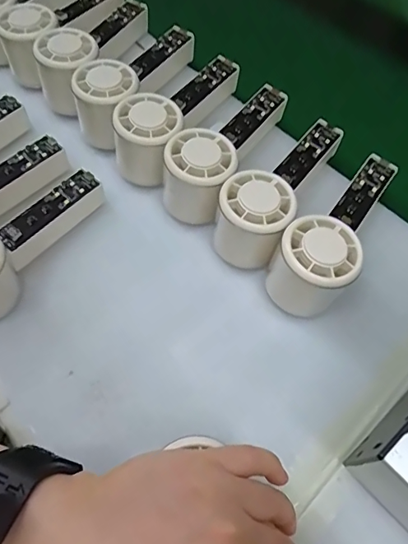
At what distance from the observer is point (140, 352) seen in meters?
0.34

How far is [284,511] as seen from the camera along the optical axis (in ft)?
0.83

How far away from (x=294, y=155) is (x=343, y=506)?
265 mm

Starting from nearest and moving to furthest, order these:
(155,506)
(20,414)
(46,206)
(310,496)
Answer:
(155,506), (310,496), (20,414), (46,206)

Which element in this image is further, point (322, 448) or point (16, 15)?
point (16, 15)

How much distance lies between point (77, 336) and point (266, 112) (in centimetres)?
25.3

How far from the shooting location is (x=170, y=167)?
34.4 cm

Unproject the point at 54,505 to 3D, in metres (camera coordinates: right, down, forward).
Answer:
(-0.071, 0.112, 0.217)

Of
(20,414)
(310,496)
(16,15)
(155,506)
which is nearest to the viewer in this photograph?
(155,506)

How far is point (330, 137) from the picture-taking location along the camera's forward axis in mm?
399

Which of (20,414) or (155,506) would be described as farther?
(20,414)

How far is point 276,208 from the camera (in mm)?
330

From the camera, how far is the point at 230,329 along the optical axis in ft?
1.14

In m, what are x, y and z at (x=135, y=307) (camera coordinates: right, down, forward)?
(-0.053, 0.027, 0.353)

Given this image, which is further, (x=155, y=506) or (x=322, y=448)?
(x=322, y=448)

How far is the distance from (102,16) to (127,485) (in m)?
0.46

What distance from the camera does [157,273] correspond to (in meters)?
0.36

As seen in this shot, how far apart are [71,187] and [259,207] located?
157mm

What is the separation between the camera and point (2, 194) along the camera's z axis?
375 mm

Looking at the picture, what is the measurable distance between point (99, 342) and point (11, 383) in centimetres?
6.9

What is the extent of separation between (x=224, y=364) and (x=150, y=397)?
0.06 m

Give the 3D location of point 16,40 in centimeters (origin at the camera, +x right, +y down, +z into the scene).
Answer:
(-17.3, -21.4, 42.5)

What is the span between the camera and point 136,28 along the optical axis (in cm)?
48.2
